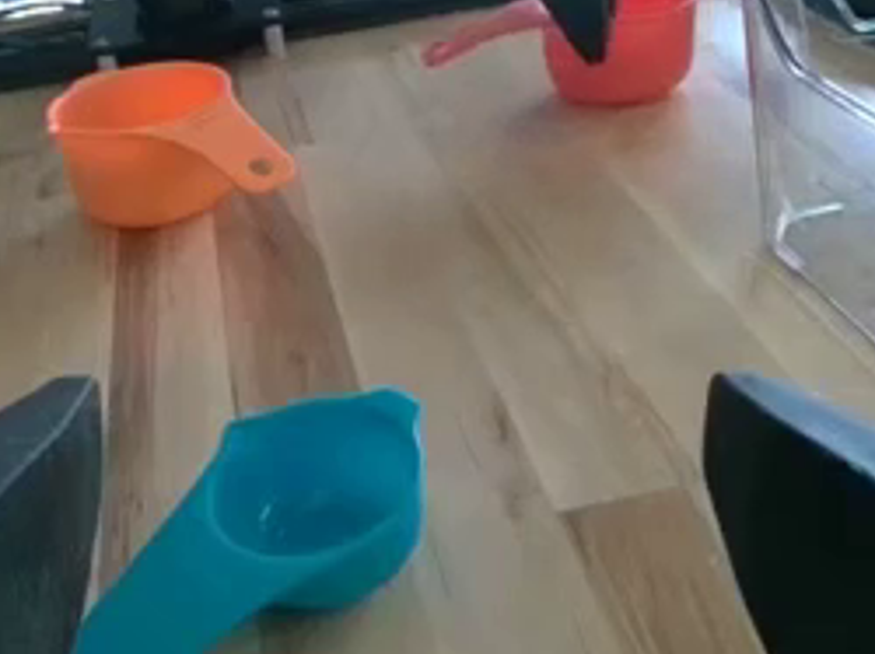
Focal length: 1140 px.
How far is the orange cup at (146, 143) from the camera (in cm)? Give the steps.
Actual size ≈ 8.3 cm
Endpoints: (67, 170), (243, 112)
Size in the image = √((243 − 67)² + (170 − 112)²) = 185 px
Distance from the camera = focal length × actual size / size in the image = 1140 × 8.3 / 185 = 51.1 cm
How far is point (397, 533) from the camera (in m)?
0.287
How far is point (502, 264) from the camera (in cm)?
45.2
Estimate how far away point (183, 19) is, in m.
0.725
